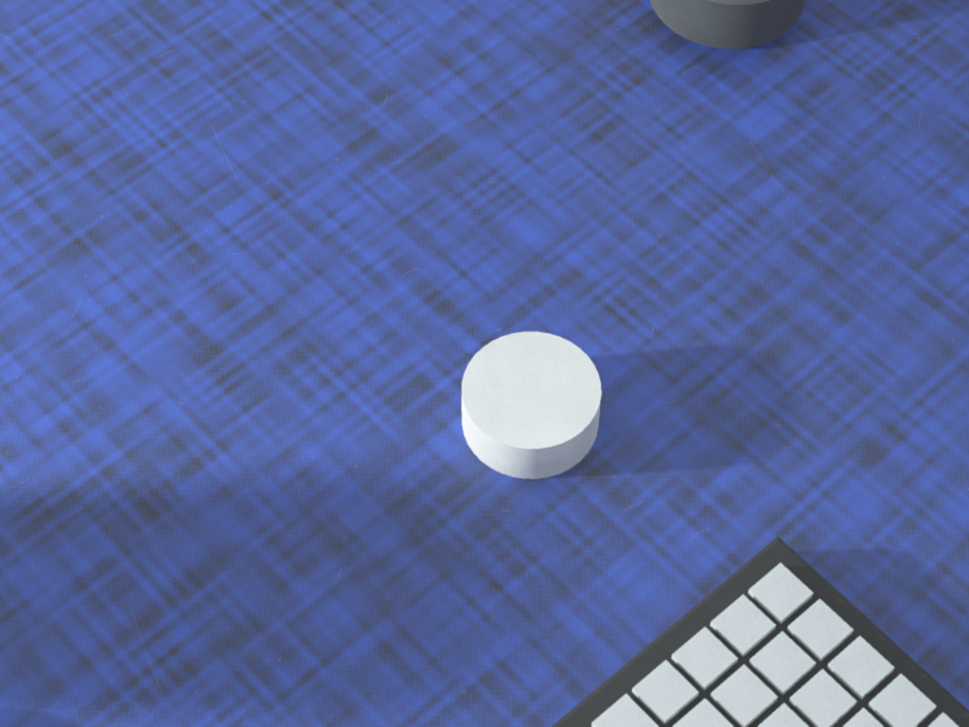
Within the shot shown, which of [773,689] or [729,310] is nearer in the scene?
[773,689]

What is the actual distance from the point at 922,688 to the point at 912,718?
0.044 feet

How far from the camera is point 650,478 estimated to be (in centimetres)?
70.9

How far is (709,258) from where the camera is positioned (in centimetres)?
76.6

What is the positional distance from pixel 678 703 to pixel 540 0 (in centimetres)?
35.1

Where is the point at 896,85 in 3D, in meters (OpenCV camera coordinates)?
(0.179, -0.121, 0.819)

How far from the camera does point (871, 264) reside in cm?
76.5

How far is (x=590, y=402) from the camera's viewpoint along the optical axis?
2.301 feet

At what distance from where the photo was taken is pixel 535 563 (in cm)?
68.9

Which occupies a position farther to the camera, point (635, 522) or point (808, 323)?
point (808, 323)

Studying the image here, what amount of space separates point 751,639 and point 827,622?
28mm

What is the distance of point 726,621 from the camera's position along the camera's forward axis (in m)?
0.66

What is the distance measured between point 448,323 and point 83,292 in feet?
0.48

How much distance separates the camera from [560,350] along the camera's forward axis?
0.71m

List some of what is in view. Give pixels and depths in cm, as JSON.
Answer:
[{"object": "cap", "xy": [531, 404], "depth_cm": 70.1}]

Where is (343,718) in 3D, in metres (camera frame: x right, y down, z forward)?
(-0.049, 0.124, 0.655)

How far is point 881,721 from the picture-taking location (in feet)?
2.10

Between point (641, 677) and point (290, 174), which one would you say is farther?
point (290, 174)
